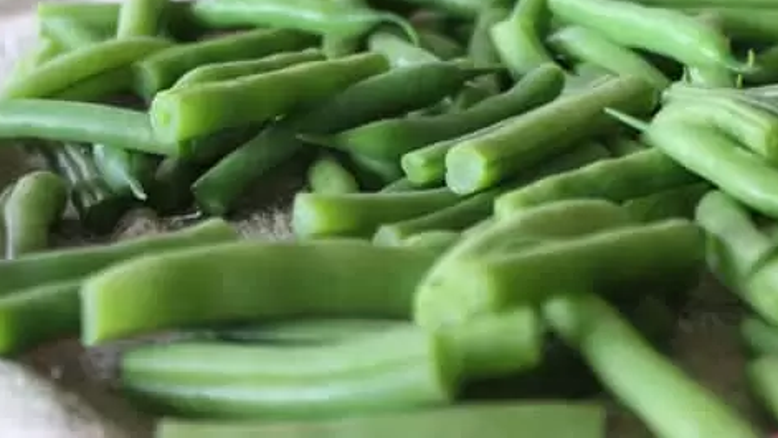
[request] Measure the green bean located at column 248, row 266 to the spot at column 580, row 136, straight line.
a. 2.6 in b. 5.2 in
[reply] a
[request] So how far away from us is the spot at column 493, row 171 in this picture?
a. 28.5 in b. 13.2 in
[reply] b
[request] From this vantage point, how far off is the green bean located at column 248, row 266?
a. 6.3 in b. 3.4 in c. 11.9 in
[reply] c
